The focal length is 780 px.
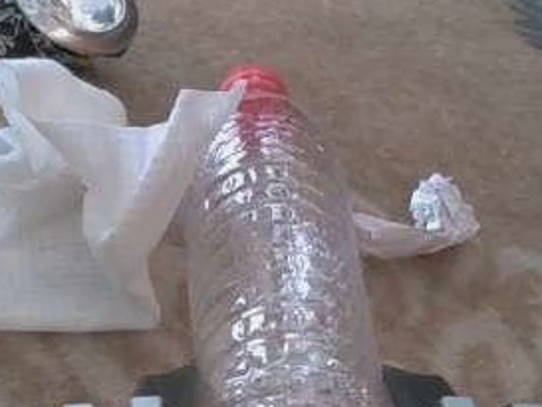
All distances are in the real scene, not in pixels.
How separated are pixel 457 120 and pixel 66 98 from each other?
10.57 inches

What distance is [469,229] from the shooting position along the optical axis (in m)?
0.365

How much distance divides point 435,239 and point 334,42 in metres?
0.222

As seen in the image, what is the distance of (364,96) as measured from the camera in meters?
0.470

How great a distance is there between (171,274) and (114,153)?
59mm

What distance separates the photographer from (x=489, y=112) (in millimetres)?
495

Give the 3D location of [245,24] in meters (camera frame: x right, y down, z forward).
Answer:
(-0.017, -0.118, 0.516)

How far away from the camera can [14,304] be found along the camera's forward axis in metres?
0.260

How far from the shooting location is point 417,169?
411 mm

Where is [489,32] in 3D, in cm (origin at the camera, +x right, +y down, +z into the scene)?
(17.2, -13.5, 62.0)

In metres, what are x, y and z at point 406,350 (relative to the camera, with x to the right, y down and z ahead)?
(0.051, 0.055, 0.294)

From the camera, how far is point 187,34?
1.571ft

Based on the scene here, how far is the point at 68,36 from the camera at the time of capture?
0.371m

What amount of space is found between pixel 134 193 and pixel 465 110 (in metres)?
0.291

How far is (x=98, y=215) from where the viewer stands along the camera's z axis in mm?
256

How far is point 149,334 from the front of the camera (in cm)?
26.9
